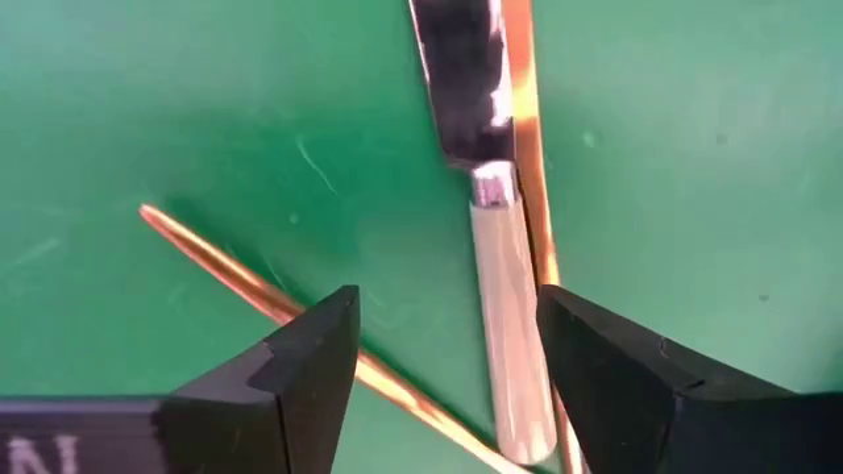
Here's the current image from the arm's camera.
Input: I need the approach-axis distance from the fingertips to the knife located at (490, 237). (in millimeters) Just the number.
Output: 13
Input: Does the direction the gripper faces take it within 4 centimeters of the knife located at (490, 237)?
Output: Yes.
